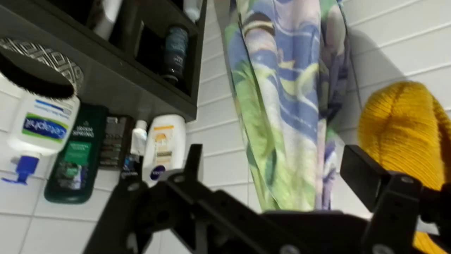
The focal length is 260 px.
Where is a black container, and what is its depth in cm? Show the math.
Position in the image: (114, 141)
Endpoints: (112, 167), (120, 115)
Apparent span = √((120 - 112)² + (167 - 115)²) = 53 px
Physical span ≈ 13.7 cm
Depth = focal length × physical span / apparent span = 260 × 13.7 / 53 = 67.2 cm
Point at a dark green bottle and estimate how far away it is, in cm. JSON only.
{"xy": [76, 153], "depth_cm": 55.9}
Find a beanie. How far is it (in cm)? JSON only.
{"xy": [403, 132], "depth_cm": 26.1}
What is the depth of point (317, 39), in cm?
42.3
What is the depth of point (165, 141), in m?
0.631
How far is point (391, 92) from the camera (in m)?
0.293
